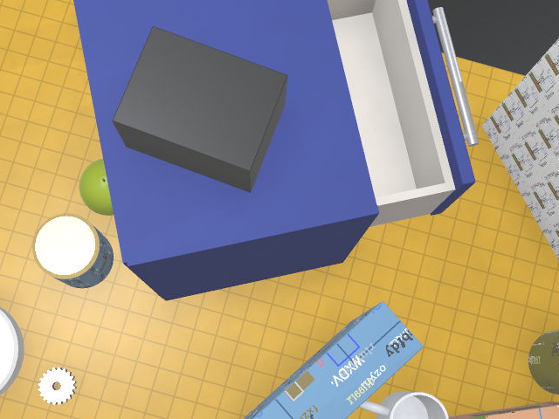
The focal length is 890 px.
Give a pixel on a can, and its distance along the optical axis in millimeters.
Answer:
(72, 250), 996 millimeters

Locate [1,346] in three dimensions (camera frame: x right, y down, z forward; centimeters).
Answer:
(-32.4, 15.9, 104.8)

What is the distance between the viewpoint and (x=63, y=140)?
1.133 m

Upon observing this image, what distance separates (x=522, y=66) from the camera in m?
2.010

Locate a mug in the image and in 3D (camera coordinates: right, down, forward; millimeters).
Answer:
[407, 407], at (154, 239, 1077)

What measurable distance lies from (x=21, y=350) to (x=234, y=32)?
0.492 meters

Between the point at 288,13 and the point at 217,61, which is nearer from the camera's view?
the point at 217,61

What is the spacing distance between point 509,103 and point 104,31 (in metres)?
0.483

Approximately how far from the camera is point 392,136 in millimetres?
965

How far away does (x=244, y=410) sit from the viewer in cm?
107.5

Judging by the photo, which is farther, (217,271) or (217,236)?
(217,271)

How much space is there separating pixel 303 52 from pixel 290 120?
65 millimetres

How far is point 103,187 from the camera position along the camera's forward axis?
3.468 feet

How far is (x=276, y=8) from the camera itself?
32.21 inches

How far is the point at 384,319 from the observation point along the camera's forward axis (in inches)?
32.31

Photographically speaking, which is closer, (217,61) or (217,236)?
(217,61)

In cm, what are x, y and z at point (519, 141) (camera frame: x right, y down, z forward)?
(28.5, -8.1, 106.2)

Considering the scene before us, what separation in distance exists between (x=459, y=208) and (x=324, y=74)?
1.285 ft

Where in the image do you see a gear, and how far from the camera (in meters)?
(50, 383), 1.065 meters

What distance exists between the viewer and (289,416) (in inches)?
31.57
